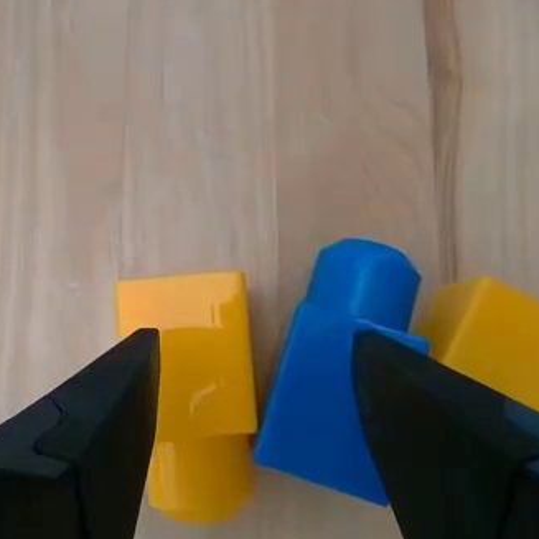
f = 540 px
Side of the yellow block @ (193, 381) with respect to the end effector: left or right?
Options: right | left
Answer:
left
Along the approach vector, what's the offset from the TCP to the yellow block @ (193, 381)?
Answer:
0.8 cm
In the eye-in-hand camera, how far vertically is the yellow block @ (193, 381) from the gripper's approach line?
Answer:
1.0 cm down
